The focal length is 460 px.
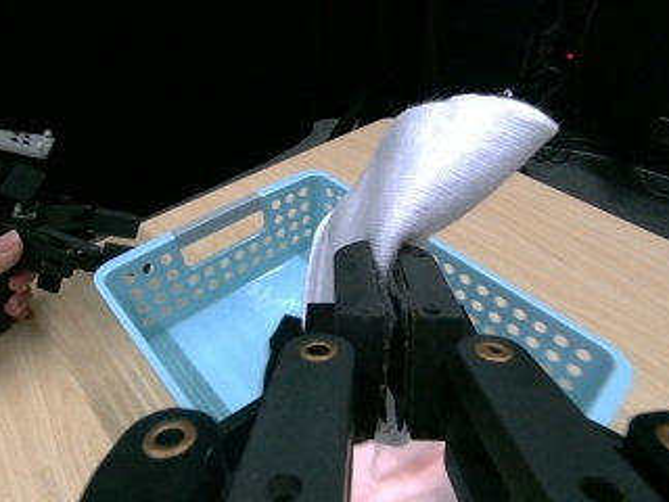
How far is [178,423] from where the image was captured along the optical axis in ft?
0.190

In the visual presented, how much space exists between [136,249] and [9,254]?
82mm

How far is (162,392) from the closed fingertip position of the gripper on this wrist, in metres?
0.285

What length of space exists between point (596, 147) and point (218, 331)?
1826 mm

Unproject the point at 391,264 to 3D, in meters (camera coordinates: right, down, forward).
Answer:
(0.013, 0.003, 0.100)

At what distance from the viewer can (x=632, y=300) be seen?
0.407 m

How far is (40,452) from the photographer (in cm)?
30.7

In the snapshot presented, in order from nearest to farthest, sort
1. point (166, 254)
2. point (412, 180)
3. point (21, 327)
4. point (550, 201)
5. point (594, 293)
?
point (412, 180)
point (166, 254)
point (21, 327)
point (594, 293)
point (550, 201)

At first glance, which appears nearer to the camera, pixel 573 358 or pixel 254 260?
pixel 573 358

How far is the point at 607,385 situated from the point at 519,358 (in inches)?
8.94

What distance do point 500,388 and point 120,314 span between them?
0.278 meters

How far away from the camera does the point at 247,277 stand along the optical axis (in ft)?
1.363

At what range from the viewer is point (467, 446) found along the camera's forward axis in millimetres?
71

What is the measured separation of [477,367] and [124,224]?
427 millimetres

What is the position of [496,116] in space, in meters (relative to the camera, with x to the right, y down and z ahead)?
(0.033, -0.027, 0.090)

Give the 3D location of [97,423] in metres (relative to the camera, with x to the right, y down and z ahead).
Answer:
(-0.168, 0.122, 0.323)

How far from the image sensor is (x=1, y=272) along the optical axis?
351 mm

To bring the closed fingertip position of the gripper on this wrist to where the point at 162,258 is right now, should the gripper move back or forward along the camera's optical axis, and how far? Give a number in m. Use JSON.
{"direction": "forward", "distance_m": 0.233}

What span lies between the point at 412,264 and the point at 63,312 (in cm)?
40.0

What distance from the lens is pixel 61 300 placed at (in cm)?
41.1

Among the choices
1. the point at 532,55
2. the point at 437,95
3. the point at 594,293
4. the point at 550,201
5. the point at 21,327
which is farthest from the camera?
the point at 532,55

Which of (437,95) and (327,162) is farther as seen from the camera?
(437,95)

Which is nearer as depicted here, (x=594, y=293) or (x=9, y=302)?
(x=9, y=302)

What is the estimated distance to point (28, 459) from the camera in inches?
11.98

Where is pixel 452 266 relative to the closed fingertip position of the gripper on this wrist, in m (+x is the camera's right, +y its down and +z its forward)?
(0.077, 0.005, 0.222)

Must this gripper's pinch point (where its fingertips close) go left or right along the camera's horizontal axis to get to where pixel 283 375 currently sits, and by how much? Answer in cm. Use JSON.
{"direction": "left", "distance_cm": 1.7}

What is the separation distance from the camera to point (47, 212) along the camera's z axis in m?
0.374
